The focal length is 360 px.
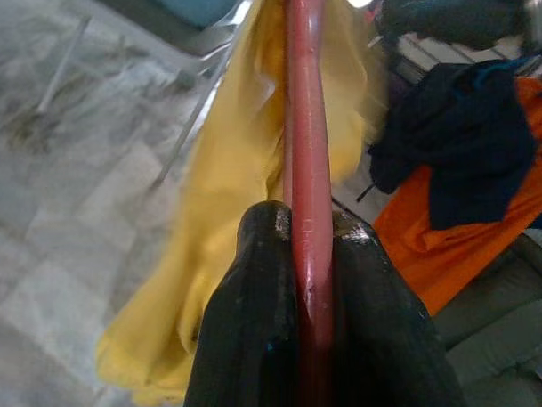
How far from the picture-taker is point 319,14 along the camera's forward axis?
11.1 centimetres

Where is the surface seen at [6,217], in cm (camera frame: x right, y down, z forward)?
(-59.8, 3.2, 81.7)

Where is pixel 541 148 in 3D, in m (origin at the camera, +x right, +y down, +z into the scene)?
(0.487, -0.099, 0.633)

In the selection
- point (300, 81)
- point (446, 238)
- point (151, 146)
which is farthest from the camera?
point (151, 146)

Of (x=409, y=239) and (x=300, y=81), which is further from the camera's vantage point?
(x=409, y=239)

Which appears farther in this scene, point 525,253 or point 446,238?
point 525,253

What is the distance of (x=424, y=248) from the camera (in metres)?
0.72

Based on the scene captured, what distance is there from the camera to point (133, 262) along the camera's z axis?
2.951 ft

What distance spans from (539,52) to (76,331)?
866 mm

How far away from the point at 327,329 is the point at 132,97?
134.1 cm

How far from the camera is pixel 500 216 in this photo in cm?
59.2

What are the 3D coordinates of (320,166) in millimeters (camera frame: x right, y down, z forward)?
(11, -9, 83)

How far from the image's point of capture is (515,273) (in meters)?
0.86

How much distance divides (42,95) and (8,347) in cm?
70.6

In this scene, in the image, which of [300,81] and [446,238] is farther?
[446,238]

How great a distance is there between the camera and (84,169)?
0.97m

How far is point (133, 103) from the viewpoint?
1235mm

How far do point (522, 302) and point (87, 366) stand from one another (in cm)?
96.0

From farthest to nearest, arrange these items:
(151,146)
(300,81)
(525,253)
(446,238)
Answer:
(151,146) → (525,253) → (446,238) → (300,81)

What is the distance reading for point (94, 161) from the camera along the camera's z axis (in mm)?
1003

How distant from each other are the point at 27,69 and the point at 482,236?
4.180 feet

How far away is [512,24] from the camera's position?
184 millimetres

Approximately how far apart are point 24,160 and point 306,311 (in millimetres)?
1050
